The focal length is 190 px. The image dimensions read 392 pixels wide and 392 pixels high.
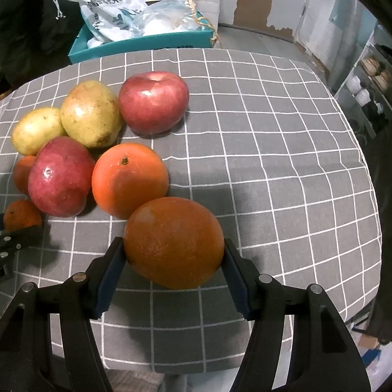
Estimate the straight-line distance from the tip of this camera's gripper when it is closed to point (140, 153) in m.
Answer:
0.07

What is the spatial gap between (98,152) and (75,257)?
4.54 inches

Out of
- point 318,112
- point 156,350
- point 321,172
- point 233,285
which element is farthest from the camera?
point 318,112

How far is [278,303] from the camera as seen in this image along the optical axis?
0.06 meters

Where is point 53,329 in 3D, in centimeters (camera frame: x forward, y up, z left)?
(10.1, -12.9, 12.8)

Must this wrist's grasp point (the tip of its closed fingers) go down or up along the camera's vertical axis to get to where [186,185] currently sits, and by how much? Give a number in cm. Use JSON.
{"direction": "up", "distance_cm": 4.6}

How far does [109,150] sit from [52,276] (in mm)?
138

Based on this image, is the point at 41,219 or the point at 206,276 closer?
the point at 206,276

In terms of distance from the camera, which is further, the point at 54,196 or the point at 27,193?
the point at 27,193

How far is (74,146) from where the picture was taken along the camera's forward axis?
0.13 m

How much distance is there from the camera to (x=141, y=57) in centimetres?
21.2

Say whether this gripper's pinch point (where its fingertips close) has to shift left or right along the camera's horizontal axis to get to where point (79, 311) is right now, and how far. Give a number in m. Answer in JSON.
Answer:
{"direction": "left", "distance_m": 0.025}

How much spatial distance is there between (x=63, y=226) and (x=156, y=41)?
412 millimetres

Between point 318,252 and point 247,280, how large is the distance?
140 mm

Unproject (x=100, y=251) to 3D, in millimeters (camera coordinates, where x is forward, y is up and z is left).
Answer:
(150, -52, 86)

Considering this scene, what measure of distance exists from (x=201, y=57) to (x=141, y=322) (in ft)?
1.10

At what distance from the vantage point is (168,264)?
0.09 metres

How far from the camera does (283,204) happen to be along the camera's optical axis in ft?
0.59

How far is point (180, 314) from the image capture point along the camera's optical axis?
0.418ft

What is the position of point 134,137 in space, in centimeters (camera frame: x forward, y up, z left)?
(19.7, 6.7, 6.9)

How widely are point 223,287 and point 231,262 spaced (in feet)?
0.23

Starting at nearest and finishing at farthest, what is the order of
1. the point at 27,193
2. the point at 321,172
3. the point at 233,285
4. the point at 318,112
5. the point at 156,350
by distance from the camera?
the point at 233,285 → the point at 156,350 → the point at 27,193 → the point at 321,172 → the point at 318,112

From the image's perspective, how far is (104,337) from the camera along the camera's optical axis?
4.15 inches

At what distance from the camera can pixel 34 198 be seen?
111 mm

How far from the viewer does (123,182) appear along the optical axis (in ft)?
0.41

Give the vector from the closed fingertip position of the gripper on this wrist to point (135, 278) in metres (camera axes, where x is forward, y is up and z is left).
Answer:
(0.011, -0.034, 0.034)

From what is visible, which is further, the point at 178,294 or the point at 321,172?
the point at 321,172
